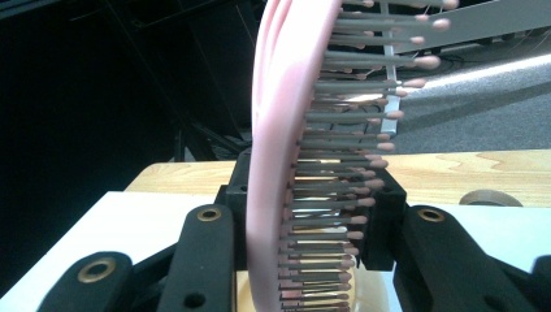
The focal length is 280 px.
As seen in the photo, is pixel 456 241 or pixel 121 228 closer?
pixel 456 241

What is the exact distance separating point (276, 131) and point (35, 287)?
0.464 meters

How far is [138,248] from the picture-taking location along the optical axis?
1.164ft

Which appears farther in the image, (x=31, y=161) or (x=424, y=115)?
(x=424, y=115)

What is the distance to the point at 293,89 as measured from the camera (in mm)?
58

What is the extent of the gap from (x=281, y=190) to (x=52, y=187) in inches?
48.11

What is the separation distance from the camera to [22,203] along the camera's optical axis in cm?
91.5

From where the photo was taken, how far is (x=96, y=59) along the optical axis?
113.0cm

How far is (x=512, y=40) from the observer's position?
1595 millimetres

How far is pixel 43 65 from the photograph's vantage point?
3.182 ft

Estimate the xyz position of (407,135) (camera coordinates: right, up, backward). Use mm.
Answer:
(609, 91, -1295)

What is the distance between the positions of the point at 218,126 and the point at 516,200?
134.8 centimetres

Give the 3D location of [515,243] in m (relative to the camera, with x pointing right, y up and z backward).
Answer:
(0.185, -0.068, -0.216)

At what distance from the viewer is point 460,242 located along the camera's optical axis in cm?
6.2

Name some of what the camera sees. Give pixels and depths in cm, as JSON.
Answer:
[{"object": "brush", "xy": [280, 156], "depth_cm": 6.2}]

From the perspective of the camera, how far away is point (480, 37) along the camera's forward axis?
4.271 ft

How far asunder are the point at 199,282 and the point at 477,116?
1513mm

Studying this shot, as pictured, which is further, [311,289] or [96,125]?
[96,125]
